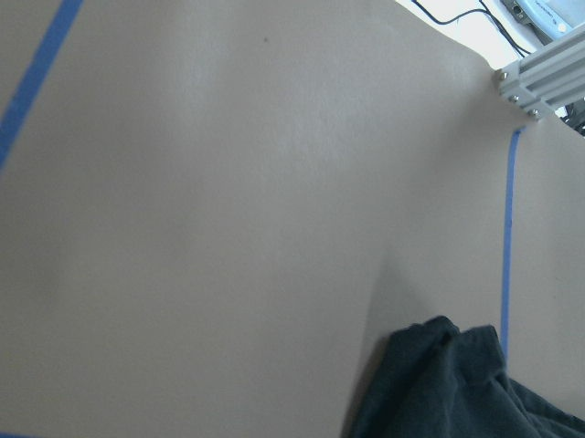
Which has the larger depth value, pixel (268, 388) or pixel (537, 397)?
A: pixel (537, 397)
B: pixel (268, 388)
A: pixel (537, 397)
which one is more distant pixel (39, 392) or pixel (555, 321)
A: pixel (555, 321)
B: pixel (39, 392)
A: pixel (555, 321)
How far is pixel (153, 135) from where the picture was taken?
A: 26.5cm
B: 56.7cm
A: 26.5cm
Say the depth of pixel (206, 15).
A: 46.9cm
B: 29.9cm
B: 29.9cm
